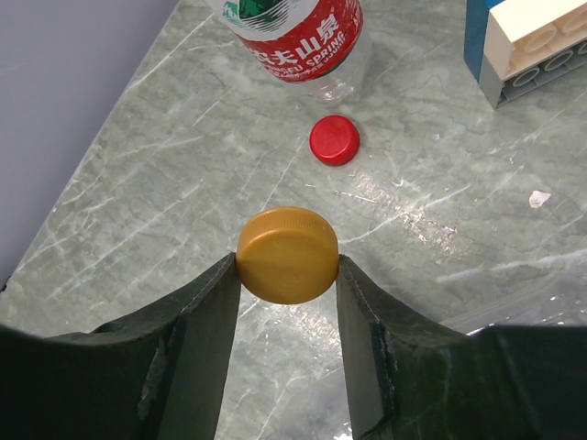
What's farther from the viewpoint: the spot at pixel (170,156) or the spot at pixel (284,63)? The spot at pixel (170,156)
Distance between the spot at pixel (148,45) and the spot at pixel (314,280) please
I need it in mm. About 329 millimetres
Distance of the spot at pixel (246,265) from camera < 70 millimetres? No
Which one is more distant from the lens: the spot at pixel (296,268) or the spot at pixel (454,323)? The spot at pixel (454,323)
